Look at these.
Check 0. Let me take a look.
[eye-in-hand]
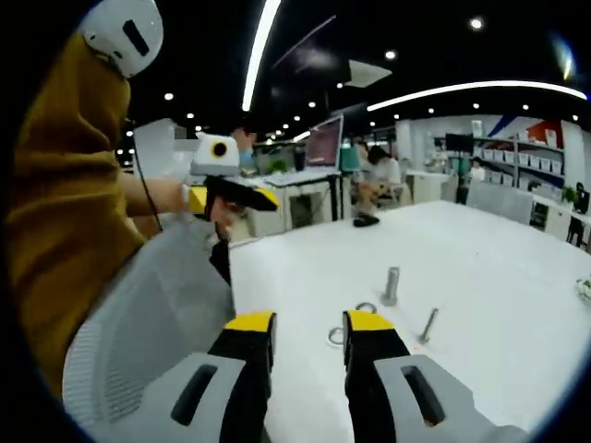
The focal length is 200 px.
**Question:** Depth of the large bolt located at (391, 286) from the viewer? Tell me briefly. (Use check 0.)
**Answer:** The depth is 9.2 inches.

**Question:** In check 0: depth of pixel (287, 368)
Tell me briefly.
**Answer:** Its depth is about 6.6 inches.

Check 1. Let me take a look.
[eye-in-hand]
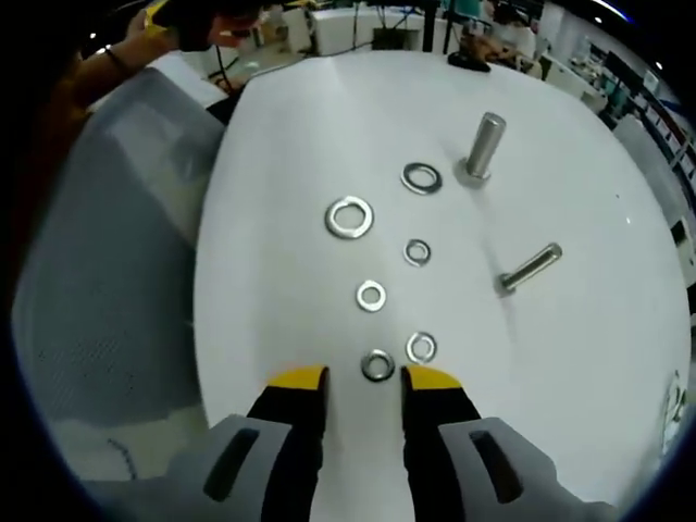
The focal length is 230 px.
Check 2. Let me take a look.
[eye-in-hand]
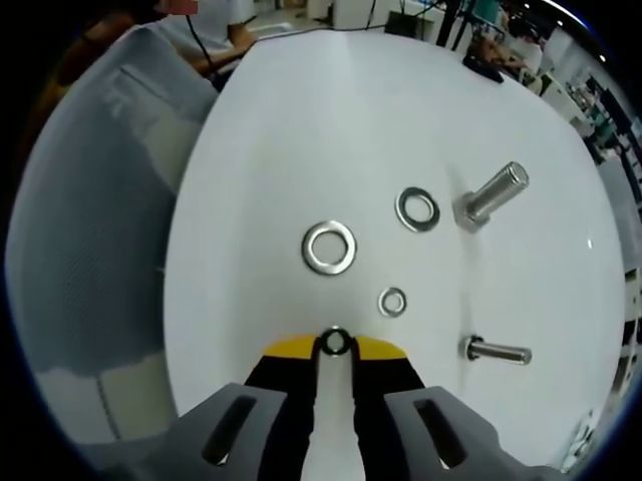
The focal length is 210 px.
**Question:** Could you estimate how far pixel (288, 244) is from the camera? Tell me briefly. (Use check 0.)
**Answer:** It's about 16.0 inches away.

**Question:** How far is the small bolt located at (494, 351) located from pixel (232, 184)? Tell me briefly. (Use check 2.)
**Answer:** I get 8.4 inches.

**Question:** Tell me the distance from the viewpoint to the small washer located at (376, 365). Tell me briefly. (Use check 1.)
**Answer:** That's 4.9 inches.

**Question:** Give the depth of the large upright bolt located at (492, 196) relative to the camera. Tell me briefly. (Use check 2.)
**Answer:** Roughly 4.2 inches from the viewpoint.

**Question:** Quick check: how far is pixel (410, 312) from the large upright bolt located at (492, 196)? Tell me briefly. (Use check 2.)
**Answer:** Around 3.7 inches.

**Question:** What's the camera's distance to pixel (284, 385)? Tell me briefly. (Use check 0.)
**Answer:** I'd estimate 5.9 inches.

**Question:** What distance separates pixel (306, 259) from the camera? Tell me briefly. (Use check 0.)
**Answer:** The camera is 13.8 inches from pixel (306, 259).

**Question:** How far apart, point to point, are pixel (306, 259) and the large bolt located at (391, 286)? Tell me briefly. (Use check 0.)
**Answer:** 6.4 inches or so.

